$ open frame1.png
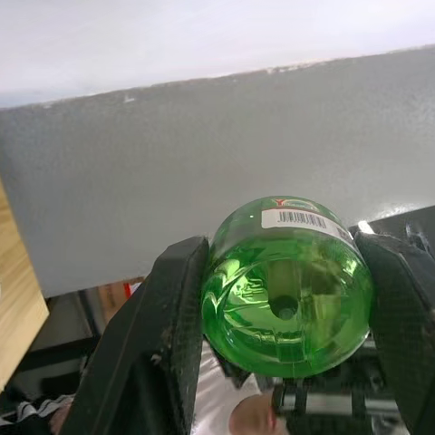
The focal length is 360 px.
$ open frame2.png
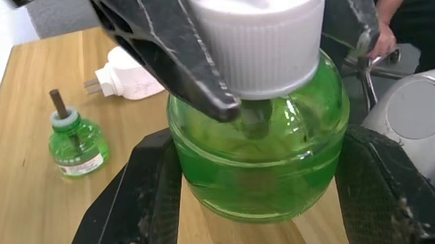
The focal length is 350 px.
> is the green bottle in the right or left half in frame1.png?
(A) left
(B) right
B
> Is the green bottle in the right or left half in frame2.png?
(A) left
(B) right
A
